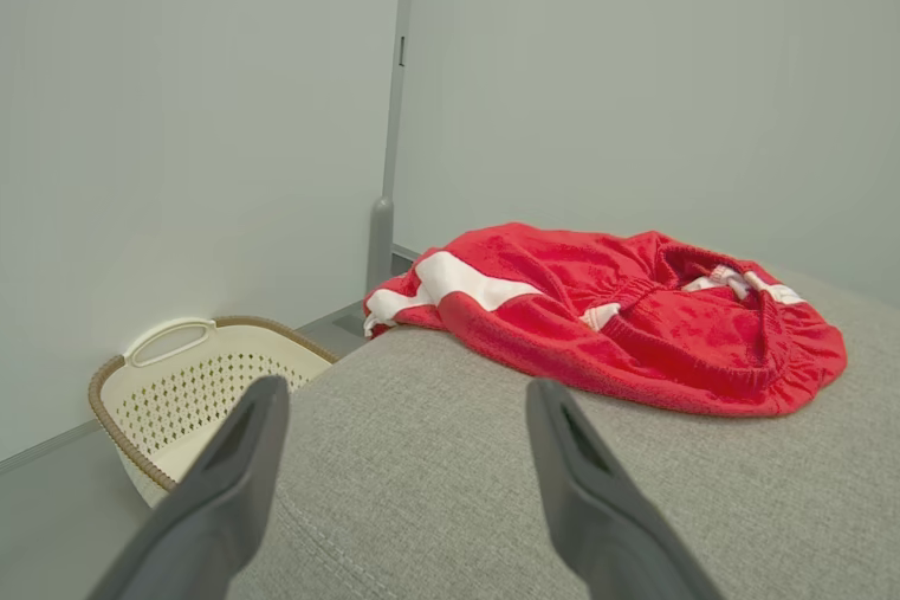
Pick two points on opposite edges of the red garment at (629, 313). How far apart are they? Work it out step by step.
Physical size ~ 27.1 cm
Edges: (417, 262), (844, 365)
Size in pixels = sqrt((844 - 417)**2 + (365 - 262)**2) = 439 px
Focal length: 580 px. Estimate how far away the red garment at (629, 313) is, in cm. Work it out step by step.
Depth = focal length * physical size / size in pixels = 580 * 27.1 / 439 = 35.8 cm
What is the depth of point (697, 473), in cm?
27.2
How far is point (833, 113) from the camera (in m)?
0.668
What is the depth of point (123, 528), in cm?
57.9
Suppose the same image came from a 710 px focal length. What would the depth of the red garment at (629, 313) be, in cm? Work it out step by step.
Depth = focal length * physical size / size in pixels = 710 * 27.1 / 439 = 43.8 cm
